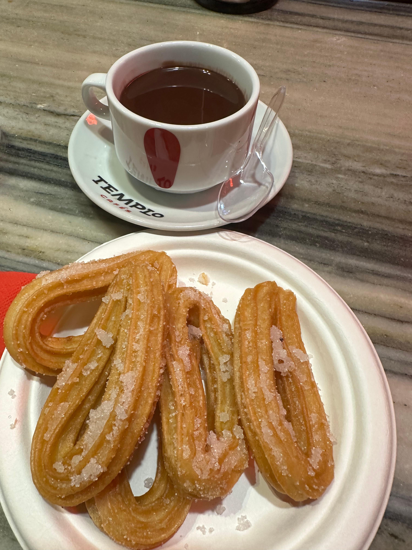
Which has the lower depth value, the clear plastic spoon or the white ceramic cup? The white ceramic cup.
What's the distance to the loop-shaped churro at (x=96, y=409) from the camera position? 21.7 centimetres.
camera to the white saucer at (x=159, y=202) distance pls 29.7 centimetres.
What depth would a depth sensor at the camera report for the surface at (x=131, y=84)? 28.8 centimetres.
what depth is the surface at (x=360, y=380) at 23.7 centimetres.
